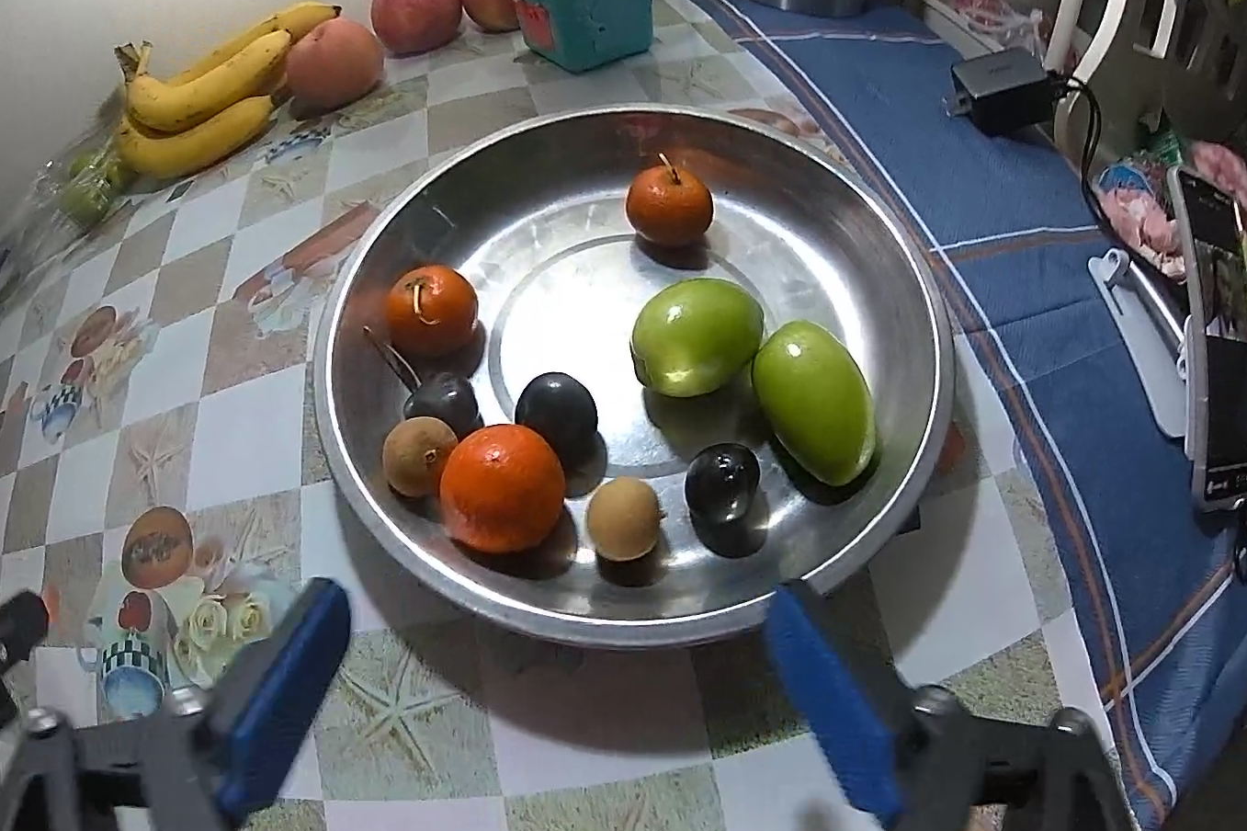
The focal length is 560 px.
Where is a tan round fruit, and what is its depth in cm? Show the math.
Pixel: (627, 514)
Opposite edges: (611, 479), (636, 558)
Size in the image = sqrt((636 - 611)**2 + (558 - 479)**2) = 83 px
Real size ~ 2.5 cm
Distance from the camera = focal length * real size / size in the image = 560 * 2.5 / 83 = 16.9 cm
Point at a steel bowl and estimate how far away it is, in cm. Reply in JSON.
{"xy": [524, 211], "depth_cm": 25.2}
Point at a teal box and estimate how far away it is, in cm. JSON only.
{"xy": [585, 12], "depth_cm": 27.3}
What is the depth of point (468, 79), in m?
0.328
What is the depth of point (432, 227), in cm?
23.7
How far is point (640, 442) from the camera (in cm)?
19.9
